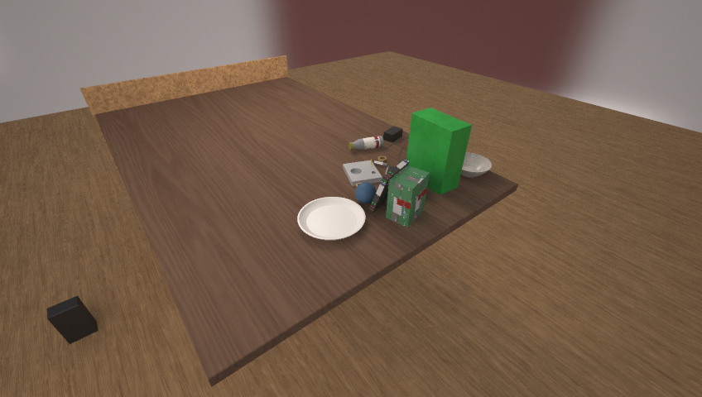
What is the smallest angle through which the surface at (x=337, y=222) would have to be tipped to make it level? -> 0 degrees.
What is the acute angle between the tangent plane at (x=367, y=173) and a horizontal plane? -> 1 degree.
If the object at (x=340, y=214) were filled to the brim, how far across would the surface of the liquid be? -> 0.187m.
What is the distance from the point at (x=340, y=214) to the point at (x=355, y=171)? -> 0.254m.
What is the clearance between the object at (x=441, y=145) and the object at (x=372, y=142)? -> 0.187m.
